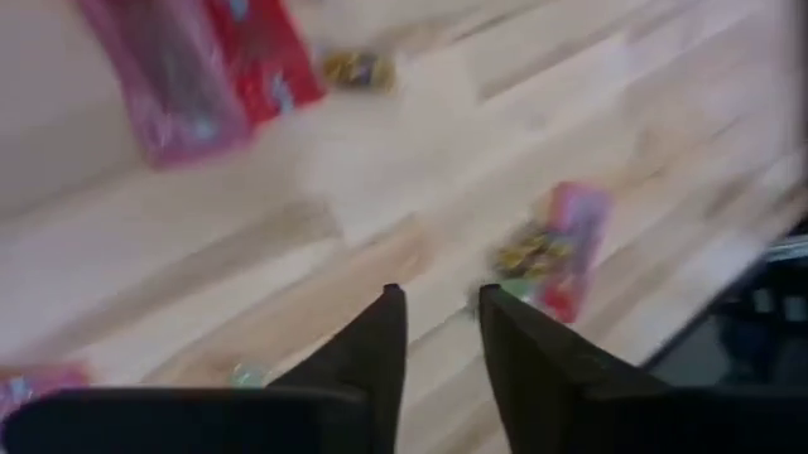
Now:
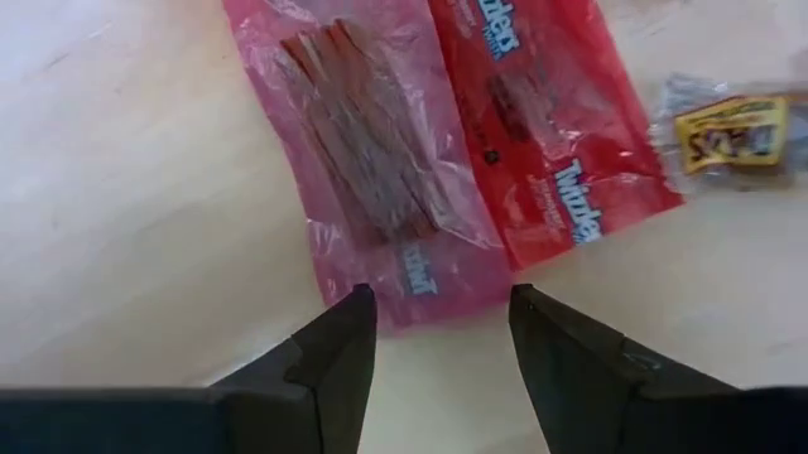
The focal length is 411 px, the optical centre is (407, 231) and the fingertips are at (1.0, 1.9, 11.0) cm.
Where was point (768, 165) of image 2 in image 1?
[363, 83]
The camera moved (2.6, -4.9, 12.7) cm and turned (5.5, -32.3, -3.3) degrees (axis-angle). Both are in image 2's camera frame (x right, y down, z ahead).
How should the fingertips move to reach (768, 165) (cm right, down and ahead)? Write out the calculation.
Same point in image 1: (363, 83)
Lens distortion: small
Without the rotation = (363, 83) rotated by (-5.5, 32.3, 3.3) degrees = (615, 118)
Disparity in x = 615 − 768 = -153 px
Pixels from centre = 615 − 407 = 208 px
Depth = (focal length × move right − pixels from centre × move ahead) ÷ disparity = (411 × 2.6 − 208 × 12.7) ÷ (-153) = (1068.6 − 2641.6) ÷ (-153) = -1573 ÷ (-153) = 10.3 cm
Right of the camera ≈ 9.2 cm
Down from the camera ≈ -1.7 cm
From the fingertips = (right, down, depth) − fingertips = (9.2, -1.7, 10.3) − (1.0, 1.9, 11.0) = (8.2, -3.6, -0.7) cm
If I closed now, would that point be between the fingertips? no
